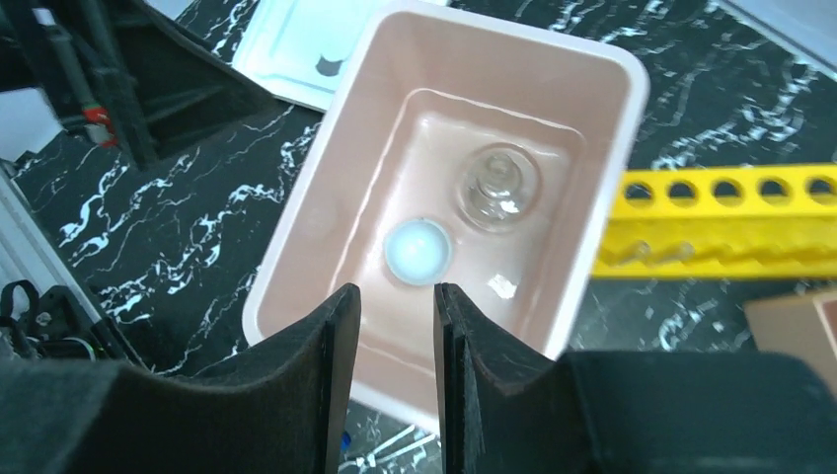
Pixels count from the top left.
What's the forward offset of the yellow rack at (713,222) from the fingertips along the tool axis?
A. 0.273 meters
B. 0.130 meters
B. 0.130 meters
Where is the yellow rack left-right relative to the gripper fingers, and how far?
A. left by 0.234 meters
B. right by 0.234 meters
B. right by 0.234 meters
